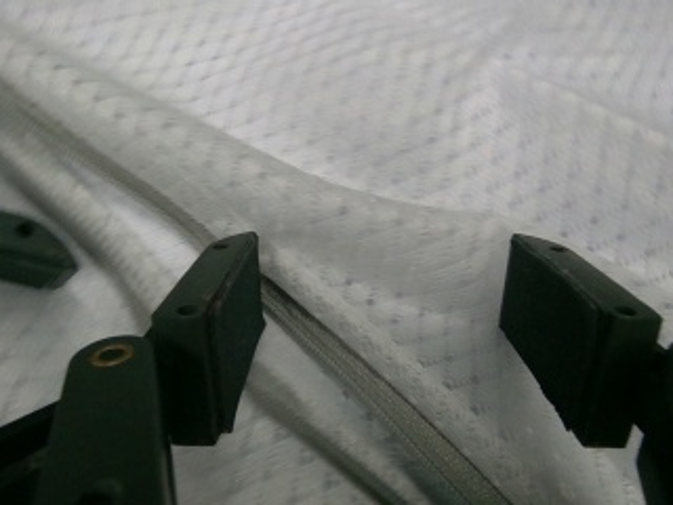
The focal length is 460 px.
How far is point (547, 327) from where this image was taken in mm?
76

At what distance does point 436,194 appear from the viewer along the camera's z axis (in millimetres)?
123

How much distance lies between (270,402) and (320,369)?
12 millimetres

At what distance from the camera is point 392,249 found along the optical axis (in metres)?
0.096

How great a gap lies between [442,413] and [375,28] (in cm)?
11.2

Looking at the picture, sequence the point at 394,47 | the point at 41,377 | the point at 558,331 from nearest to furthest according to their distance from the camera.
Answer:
the point at 558,331 → the point at 41,377 → the point at 394,47

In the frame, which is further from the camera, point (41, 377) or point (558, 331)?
point (41, 377)

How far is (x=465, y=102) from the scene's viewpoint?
131 mm

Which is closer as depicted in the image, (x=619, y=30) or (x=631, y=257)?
(x=631, y=257)

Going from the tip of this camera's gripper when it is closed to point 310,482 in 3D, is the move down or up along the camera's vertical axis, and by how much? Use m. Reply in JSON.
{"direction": "down", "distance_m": 0.037}

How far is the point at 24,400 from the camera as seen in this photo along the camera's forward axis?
0.100 metres

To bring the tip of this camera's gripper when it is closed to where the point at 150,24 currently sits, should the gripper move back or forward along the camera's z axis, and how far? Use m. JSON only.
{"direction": "forward", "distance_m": 0.027}

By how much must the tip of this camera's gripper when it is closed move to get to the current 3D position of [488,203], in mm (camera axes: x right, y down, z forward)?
(30, -20, 11)

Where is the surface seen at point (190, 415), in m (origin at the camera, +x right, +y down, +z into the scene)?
(-0.020, 0.023, 0.064)

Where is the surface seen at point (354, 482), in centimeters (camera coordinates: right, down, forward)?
(0.3, 4.3, 8.5)

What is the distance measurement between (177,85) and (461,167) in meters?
0.085

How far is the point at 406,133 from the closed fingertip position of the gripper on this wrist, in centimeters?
4.4

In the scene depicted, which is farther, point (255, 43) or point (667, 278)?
point (255, 43)

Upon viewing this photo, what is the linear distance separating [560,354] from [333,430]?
43 mm

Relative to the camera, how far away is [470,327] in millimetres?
94

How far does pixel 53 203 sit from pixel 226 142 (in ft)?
0.136

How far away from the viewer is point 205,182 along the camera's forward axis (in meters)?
0.102

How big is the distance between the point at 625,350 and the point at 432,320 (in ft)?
0.126

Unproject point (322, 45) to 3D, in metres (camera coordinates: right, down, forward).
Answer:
(-0.004, -0.062, 0.136)

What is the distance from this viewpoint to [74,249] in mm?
102

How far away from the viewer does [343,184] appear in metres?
0.124

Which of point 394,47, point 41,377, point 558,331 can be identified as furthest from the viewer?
point 394,47
